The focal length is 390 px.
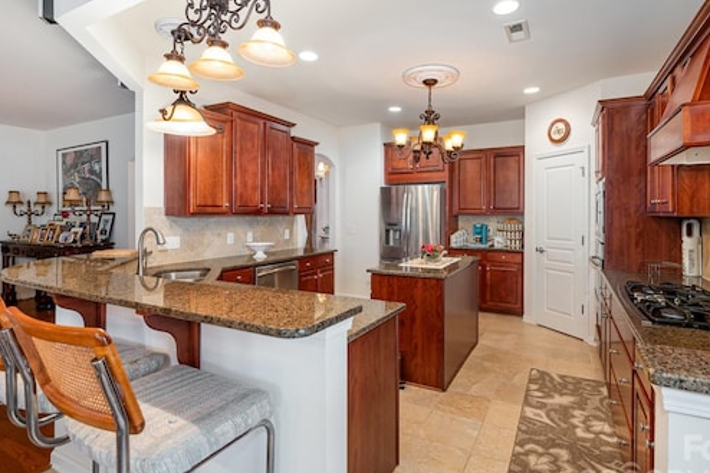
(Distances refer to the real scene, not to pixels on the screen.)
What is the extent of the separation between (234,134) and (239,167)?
1.05 ft

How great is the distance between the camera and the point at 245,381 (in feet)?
4.85

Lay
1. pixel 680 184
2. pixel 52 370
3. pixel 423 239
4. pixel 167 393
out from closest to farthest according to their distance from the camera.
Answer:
pixel 52 370, pixel 167 393, pixel 680 184, pixel 423 239

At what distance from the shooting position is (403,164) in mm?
5735

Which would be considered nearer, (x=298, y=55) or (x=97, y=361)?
(x=97, y=361)

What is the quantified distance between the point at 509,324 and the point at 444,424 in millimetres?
2582

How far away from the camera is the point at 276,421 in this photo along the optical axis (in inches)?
56.1

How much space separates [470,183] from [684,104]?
3.97m

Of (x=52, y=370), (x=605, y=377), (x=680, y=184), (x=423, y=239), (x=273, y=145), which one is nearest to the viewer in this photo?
(x=52, y=370)

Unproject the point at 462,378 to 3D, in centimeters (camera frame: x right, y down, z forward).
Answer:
(87, 114, 320)

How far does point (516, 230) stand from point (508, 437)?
3576 millimetres

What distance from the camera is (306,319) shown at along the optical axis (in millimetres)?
1156

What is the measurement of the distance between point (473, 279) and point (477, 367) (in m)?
0.80

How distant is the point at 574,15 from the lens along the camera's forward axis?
2483 mm

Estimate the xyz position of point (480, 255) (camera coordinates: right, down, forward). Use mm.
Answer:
(1730, 241, 5296)

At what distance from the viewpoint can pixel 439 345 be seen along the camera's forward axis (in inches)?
118

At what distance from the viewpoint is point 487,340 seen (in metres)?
4.16

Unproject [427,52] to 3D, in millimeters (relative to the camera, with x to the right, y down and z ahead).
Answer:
(604, -1529, 3115)

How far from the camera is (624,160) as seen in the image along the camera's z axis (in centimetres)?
312

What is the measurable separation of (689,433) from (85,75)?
5.02m

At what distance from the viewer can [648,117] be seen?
9.73 feet

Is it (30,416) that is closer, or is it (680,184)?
(30,416)

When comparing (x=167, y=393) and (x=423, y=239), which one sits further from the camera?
(x=423, y=239)
